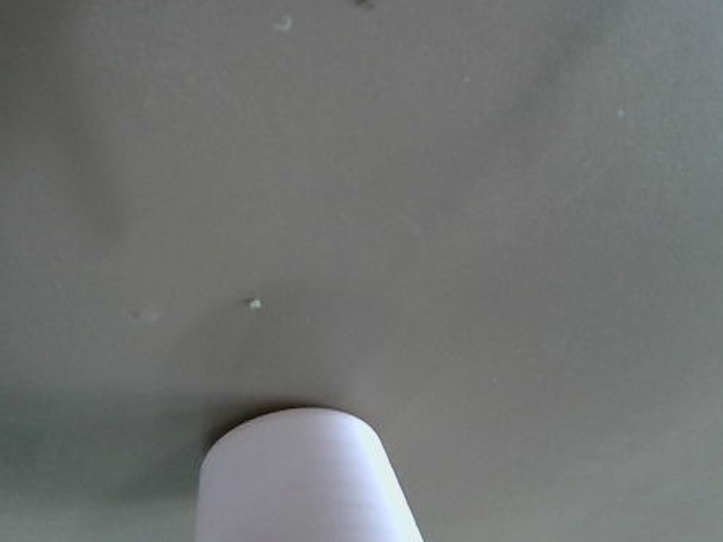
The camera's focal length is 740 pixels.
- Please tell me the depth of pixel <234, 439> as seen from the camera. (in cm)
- 21.9cm.
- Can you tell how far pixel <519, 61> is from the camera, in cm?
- 15.0cm.
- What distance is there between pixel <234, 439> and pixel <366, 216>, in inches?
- 3.4in.
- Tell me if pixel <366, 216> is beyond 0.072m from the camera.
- Yep.
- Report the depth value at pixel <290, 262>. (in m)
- 0.179m.
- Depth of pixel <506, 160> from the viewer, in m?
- 0.169m.
